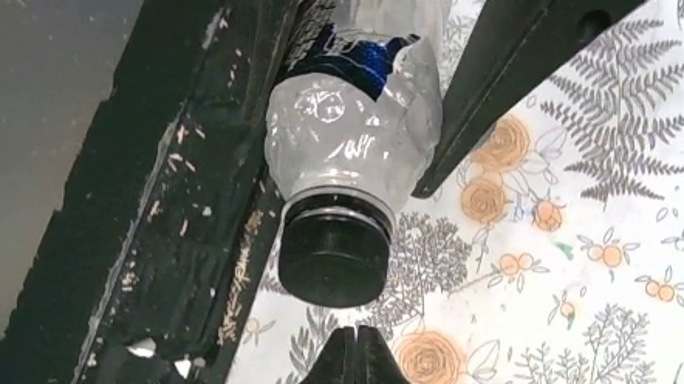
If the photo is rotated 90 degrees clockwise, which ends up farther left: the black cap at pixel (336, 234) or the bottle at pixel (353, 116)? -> the black cap
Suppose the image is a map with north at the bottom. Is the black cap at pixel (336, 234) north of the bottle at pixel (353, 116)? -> yes
